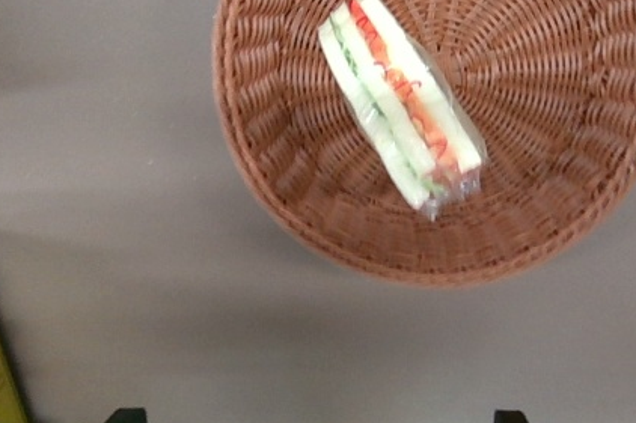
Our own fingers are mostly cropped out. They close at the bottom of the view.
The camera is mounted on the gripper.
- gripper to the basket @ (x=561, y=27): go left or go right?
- To center on the basket @ (x=561, y=27), the arm must translate right.
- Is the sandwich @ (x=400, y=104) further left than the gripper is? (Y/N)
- N
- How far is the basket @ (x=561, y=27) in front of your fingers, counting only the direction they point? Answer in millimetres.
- Along where the gripper points, the separation between its tips and the basket @ (x=561, y=27) is 254 mm.
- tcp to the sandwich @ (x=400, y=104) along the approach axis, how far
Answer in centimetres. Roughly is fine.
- Depth-wise, along the approach, the sandwich @ (x=400, y=104) lies in front of the fingers by 19 cm.
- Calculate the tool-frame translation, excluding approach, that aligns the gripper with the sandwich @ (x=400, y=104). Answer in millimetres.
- To line the gripper up with the sandwich @ (x=400, y=104) in its own frame, it should move 31 mm to the right and 94 mm up.
